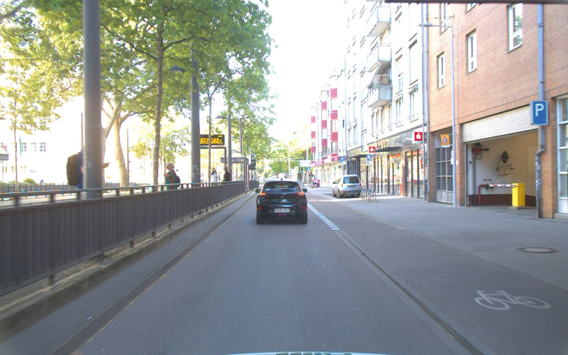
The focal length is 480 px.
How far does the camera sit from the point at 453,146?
23.6m

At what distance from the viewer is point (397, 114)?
115 feet

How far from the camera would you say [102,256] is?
6.33 meters

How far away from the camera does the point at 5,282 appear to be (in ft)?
13.6

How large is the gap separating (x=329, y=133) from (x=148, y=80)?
118ft

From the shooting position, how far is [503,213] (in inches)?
771

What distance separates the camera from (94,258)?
6.15 m

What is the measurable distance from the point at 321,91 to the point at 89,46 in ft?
226

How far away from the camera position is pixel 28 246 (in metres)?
4.55

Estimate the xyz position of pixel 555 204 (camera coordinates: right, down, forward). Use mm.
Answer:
(8970, 967, 16041)

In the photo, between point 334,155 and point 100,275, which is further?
point 334,155

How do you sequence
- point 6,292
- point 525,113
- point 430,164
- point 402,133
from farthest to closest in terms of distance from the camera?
point 402,133 → point 430,164 → point 525,113 → point 6,292

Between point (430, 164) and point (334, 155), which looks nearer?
point (430, 164)

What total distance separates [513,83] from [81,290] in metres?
17.8

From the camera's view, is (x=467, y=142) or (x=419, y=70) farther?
(x=419, y=70)

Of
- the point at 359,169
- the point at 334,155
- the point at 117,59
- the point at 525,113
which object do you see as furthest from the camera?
the point at 334,155

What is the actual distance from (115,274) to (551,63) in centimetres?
1547

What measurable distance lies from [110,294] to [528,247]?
8.22 meters

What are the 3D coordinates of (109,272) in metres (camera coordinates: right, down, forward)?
(-2.36, 1.23, 6.30)

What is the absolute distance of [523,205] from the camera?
24.1 m

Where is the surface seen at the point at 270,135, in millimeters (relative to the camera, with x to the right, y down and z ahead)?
(-1686, -3434, 43868)

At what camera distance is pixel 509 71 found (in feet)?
61.7

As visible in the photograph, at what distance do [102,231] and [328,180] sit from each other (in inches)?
2666
